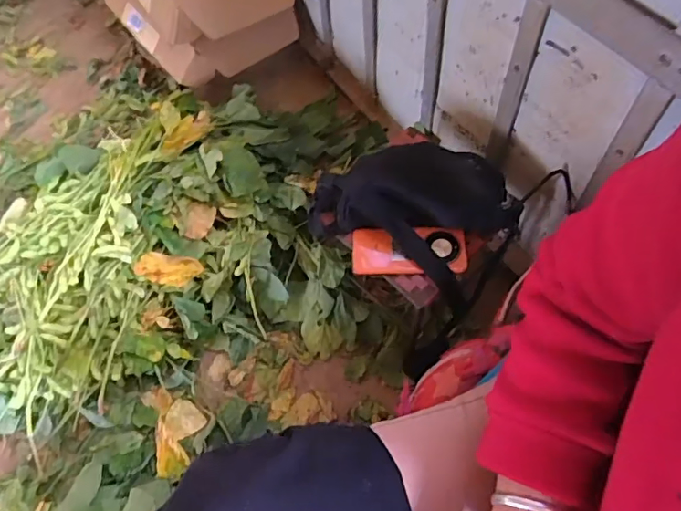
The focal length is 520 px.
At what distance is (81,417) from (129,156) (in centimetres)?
44.7

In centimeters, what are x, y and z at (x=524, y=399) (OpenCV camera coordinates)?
(13.1, 10.3, 37.2)

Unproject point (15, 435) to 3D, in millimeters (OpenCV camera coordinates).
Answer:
(-541, 300, 865)

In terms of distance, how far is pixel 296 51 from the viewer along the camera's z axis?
3.991ft

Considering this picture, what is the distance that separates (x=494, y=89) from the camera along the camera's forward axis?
0.745m

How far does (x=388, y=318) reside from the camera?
2.861ft

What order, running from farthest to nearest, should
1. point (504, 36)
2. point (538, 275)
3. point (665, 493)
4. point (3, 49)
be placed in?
1. point (3, 49)
2. point (504, 36)
3. point (538, 275)
4. point (665, 493)

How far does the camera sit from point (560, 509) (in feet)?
1.139

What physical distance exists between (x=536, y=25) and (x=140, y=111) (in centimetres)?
91.8

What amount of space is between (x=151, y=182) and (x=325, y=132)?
38.5 centimetres

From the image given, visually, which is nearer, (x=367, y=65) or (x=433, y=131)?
(x=433, y=131)

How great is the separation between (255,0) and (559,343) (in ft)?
3.084

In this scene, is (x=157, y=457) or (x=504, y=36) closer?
(x=504, y=36)

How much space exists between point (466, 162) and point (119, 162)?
1.913 ft

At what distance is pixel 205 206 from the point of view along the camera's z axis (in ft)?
2.980

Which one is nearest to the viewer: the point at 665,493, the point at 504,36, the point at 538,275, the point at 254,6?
the point at 665,493

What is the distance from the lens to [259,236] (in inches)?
35.90

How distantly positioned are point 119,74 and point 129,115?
114mm

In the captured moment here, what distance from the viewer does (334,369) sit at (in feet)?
3.008

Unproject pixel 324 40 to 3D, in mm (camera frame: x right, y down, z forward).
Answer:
(-35, -475, 1150)

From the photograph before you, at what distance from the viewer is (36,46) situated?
130.1cm

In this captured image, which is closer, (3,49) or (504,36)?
(504,36)

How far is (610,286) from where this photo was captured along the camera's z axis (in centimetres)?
32.4
